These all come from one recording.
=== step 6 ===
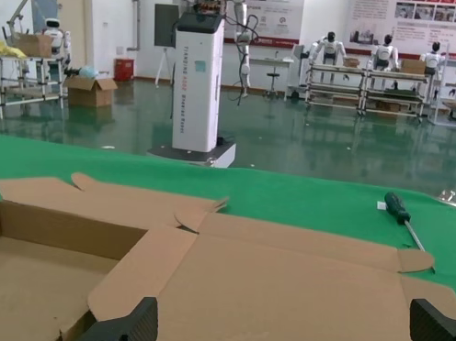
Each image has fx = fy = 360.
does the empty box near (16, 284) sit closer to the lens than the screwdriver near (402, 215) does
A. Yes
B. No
A. Yes
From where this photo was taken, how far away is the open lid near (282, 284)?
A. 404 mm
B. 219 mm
A. 404 mm
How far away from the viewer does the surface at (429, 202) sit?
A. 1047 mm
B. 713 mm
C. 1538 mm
B. 713 mm
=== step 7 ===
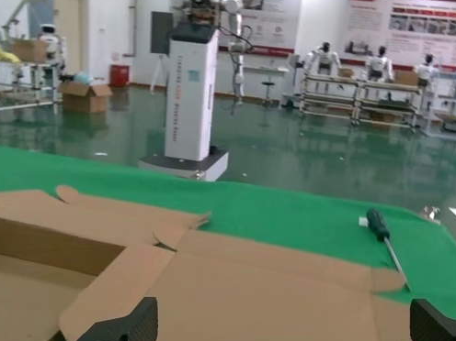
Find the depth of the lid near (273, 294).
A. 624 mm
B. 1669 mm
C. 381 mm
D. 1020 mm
C. 381 mm
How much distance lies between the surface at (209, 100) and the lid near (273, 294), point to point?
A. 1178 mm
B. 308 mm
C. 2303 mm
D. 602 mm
C. 2303 mm
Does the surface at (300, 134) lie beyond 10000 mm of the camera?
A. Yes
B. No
B. No
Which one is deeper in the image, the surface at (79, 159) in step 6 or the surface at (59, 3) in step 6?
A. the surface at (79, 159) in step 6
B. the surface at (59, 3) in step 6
B. the surface at (59, 3) in step 6
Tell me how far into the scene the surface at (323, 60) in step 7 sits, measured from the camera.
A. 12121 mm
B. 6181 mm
B. 6181 mm
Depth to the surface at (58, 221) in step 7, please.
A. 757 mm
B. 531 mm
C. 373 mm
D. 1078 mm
B. 531 mm
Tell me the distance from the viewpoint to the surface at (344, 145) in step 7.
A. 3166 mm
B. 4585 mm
B. 4585 mm
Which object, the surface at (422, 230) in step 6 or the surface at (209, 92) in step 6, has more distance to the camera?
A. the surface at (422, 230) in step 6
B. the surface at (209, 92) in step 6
B. the surface at (209, 92) in step 6
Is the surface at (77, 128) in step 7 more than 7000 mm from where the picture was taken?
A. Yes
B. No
B. No
